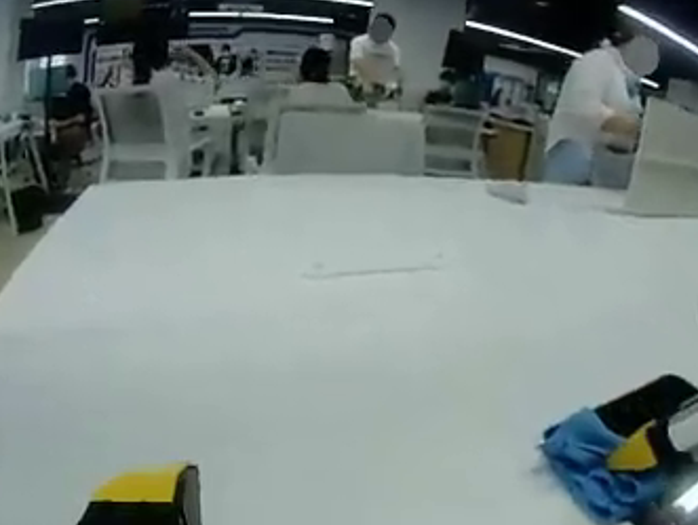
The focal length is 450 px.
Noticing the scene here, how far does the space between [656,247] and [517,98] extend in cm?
537.5

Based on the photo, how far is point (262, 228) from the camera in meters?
0.872

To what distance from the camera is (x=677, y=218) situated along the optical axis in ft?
4.186

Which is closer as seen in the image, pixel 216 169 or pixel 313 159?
pixel 313 159

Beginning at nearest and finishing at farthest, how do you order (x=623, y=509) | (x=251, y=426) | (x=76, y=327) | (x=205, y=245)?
(x=623, y=509) < (x=251, y=426) < (x=76, y=327) < (x=205, y=245)

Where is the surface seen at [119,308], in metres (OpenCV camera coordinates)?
(-0.323, 0.057, 0.559)

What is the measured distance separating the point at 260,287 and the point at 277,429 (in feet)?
0.948

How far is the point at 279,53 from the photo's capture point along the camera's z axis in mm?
5895

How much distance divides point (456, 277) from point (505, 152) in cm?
446.3

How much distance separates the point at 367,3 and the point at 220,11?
2102mm

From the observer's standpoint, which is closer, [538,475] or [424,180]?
[538,475]

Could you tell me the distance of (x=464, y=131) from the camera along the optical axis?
3.624 m

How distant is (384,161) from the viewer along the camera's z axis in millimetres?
1390

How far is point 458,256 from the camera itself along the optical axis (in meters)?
0.773

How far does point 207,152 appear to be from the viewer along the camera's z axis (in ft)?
7.761

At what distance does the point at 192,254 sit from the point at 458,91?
12.838 ft

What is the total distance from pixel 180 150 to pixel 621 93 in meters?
1.966

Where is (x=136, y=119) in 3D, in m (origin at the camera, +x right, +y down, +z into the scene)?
(-1.033, -0.667, 1.867)

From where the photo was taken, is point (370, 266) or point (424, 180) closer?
point (370, 266)

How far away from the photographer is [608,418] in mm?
365

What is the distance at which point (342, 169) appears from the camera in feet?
4.510

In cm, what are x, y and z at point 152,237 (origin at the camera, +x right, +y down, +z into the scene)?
(-38.9, -5.3, 82.0)

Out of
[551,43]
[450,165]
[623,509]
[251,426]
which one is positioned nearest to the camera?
[623,509]
